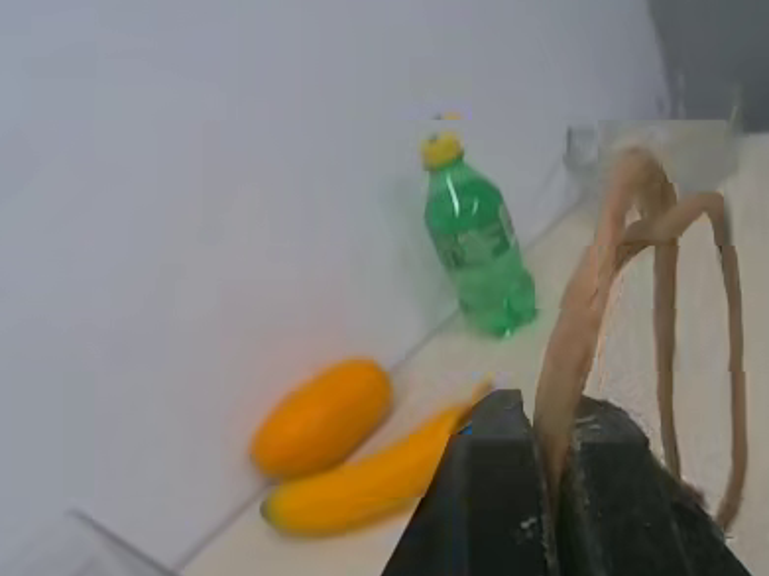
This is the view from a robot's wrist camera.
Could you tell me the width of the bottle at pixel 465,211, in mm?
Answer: 59
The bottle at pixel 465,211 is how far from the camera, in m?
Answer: 0.557
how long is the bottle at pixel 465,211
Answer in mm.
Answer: 163
